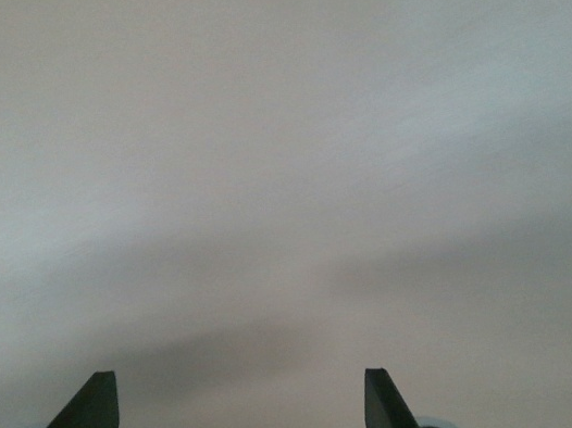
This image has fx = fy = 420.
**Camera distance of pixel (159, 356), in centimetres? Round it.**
approximately 31 cm

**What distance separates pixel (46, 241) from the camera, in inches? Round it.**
approximately 12 in

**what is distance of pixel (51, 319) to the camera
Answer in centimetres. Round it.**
approximately 31 cm

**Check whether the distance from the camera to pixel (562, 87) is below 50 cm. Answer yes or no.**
yes

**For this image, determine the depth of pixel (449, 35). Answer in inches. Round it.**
approximately 11 in

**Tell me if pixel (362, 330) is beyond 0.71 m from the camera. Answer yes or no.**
no

